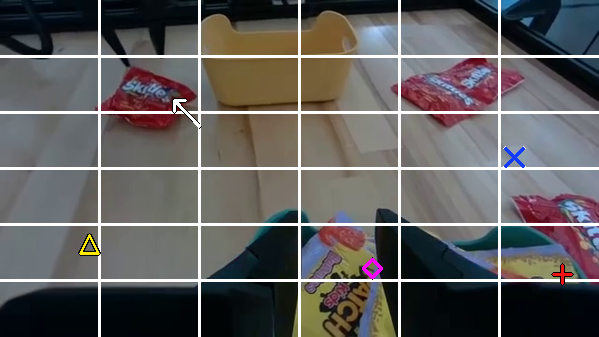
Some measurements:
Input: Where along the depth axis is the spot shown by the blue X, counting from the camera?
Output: 27.4 centimetres
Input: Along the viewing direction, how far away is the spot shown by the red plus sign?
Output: 13.9 centimetres
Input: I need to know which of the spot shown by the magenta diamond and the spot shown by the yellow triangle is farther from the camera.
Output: the spot shown by the yellow triangle
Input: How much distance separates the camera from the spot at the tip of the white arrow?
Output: 29.5 centimetres
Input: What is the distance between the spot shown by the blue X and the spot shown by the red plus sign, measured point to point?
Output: 16.5 centimetres
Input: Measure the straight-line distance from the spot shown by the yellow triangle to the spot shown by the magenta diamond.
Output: 18.9 centimetres
